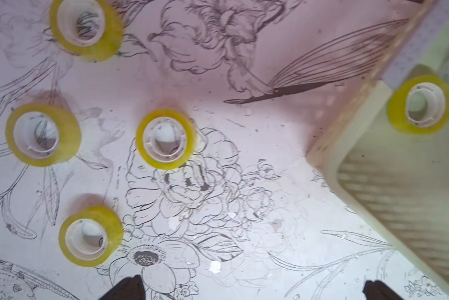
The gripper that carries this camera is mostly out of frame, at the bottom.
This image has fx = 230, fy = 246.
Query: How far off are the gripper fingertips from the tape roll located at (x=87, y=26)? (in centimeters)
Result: ~23.5 centimeters
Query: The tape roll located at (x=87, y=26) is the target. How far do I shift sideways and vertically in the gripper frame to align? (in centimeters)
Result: left: 14.2 centimeters, up: 9.3 centimeters
